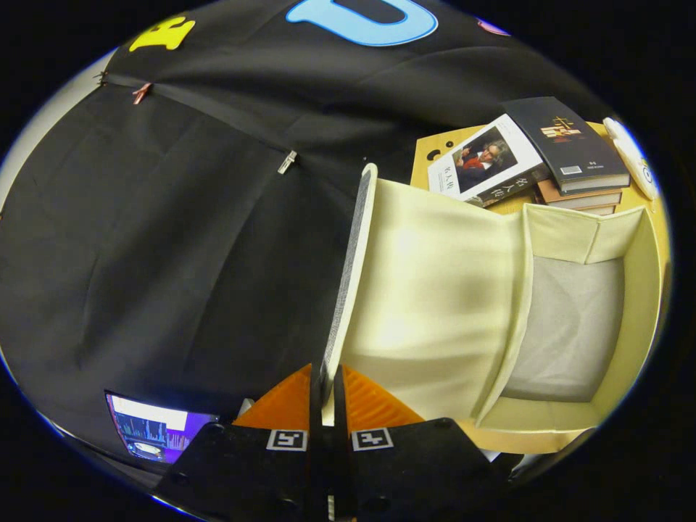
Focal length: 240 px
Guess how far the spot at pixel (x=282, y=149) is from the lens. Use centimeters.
about 78.9 cm
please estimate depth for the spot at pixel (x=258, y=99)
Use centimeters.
about 56.1 cm
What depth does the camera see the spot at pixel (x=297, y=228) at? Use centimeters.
about 83.2 cm
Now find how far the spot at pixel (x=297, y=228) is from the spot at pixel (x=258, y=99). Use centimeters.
about 55.5 cm
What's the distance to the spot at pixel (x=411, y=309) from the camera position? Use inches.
about 7.0 in
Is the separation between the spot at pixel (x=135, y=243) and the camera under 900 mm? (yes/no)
yes
